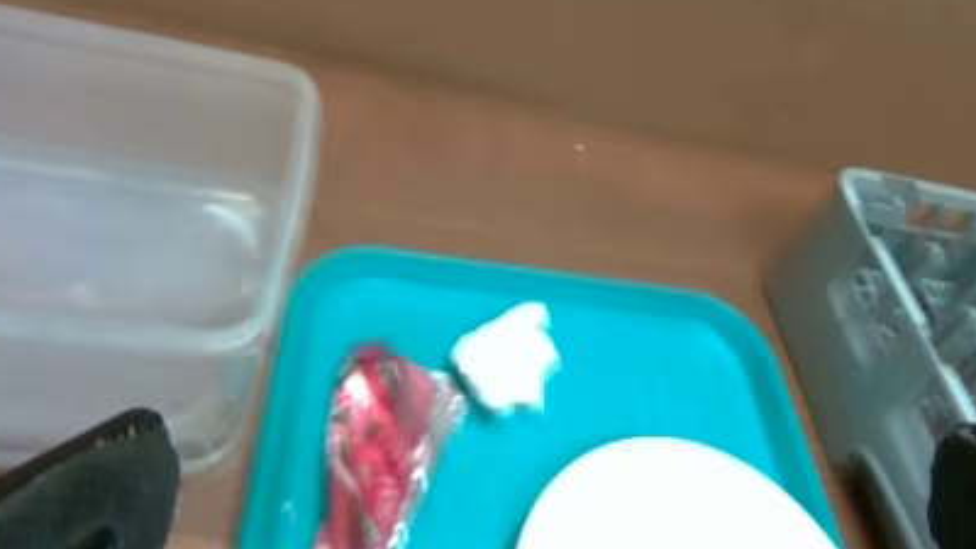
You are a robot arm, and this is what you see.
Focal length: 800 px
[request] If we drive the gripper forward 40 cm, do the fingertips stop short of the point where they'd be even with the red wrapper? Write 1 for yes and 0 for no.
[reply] 0
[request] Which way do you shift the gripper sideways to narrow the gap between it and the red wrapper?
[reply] left
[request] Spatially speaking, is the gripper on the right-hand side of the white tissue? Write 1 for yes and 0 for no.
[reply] 1
